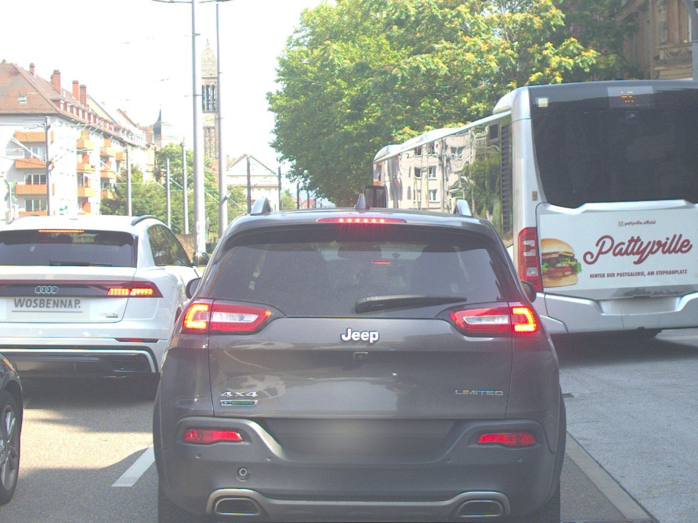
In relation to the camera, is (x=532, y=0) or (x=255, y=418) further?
(x=532, y=0)

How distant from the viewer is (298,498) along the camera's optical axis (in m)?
6.07

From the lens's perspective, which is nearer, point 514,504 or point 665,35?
point 514,504

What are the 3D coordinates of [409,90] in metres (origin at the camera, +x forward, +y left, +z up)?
(63.30, -2.58, 7.21)

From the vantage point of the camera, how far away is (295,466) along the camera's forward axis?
6111mm

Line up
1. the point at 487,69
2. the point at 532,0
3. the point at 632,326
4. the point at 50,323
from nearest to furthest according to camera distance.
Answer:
the point at 50,323
the point at 632,326
the point at 487,69
the point at 532,0

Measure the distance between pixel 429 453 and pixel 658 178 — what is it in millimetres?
9887

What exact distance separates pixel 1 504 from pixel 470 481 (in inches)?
123

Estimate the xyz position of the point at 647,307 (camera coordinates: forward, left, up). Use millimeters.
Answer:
(15594, -3122, -473)

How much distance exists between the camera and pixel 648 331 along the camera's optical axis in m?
15.6

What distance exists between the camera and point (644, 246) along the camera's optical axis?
1552cm

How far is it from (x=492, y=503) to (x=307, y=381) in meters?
0.90

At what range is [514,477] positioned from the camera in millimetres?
6081

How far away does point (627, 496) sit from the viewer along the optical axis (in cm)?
882

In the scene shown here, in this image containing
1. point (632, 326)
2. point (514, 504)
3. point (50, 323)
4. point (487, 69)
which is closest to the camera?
point (514, 504)

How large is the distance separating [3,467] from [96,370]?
452 cm

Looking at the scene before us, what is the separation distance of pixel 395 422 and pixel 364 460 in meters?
0.21

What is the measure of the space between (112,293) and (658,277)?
6014 mm

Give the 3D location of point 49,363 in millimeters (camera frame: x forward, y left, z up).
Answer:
(12533, 2504, -847)

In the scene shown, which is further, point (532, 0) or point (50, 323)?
point (532, 0)

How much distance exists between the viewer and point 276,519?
615 centimetres

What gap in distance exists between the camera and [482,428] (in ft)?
20.0

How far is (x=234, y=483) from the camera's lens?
605cm
